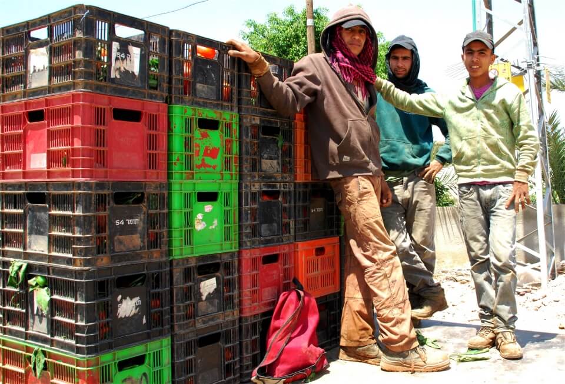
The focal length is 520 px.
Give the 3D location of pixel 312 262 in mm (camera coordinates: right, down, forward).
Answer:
(236, 550, 4078)

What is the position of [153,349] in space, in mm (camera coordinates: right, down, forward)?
(-742, 906, 3010)

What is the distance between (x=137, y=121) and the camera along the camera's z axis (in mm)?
3029

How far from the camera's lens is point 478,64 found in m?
4.24

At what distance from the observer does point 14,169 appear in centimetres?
313

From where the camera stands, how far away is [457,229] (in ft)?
31.1

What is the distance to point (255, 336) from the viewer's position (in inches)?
143

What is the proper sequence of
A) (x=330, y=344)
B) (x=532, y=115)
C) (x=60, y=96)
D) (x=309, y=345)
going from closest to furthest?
1. (x=60, y=96)
2. (x=309, y=345)
3. (x=330, y=344)
4. (x=532, y=115)

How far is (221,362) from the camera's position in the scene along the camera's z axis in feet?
11.2

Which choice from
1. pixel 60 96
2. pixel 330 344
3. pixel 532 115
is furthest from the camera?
pixel 532 115

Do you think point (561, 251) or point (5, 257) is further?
point (561, 251)

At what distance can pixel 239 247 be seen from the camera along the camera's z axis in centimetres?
354

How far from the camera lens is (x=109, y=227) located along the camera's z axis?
2.83 metres

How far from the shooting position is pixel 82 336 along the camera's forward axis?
8.92 ft

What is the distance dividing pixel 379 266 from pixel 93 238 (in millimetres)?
2023

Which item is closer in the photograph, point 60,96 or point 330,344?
point 60,96

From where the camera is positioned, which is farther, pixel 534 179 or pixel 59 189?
pixel 534 179

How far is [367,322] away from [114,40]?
2.64 m

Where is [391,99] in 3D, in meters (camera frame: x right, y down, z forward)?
(0.92, -0.78, 4.40)

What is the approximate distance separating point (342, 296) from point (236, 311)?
1.25 metres

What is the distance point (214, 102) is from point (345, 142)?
1.01 meters

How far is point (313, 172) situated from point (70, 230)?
6.23ft

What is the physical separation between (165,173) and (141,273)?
1.94 ft
